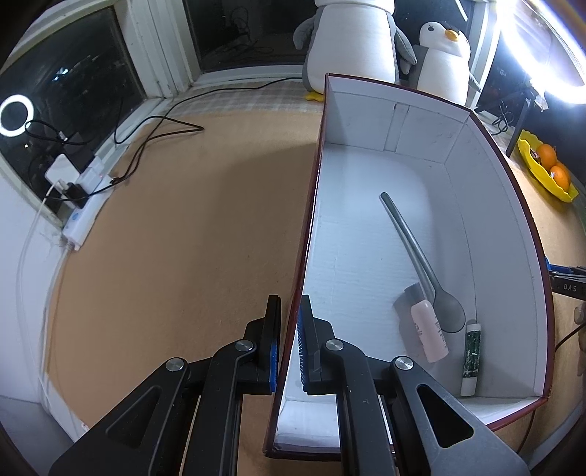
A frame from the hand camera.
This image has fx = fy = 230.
depth of point (458,307)
A: 16.9 cm
B: 31.3 cm
A
Along the viewing direction, how far away is point (362,98)?
A: 20.9 cm
B: 11.6 cm
A
Depth of point (404,156) from the viewer?
A: 53.4 cm
B: 13.3 cm
C: 107.3 cm
D: 26.6 cm
D
How far does the camera sit from point (427,189)?
A: 23.7 cm
B: 5.2 cm
C: 11.1 cm
A
what depth is point (411,141) at
A: 49.7 cm
B: 24.4 cm
C: 101.2 cm
B
What depth would a depth sensor at the camera report for point (219,185)?
A: 41.5 cm
B: 25.6 cm
C: 15.8 cm
B
From this vantage point, how far off is point (416,138)?
A: 23.9 cm
B: 34.4 cm
A
